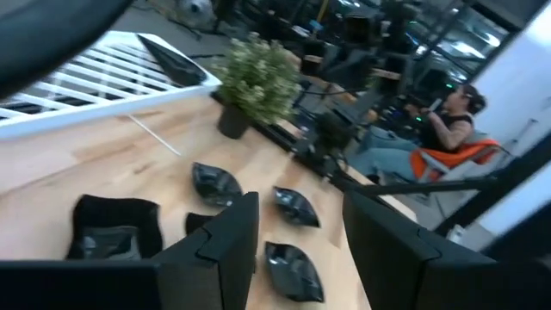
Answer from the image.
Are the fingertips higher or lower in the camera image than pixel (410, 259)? Higher
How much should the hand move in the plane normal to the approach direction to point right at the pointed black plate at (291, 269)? Right: 0.9 centimetres, then down: 22.9 centimetres
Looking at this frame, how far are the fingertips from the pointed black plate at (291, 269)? Approx. 31.8 centimetres
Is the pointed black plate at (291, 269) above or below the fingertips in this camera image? Below
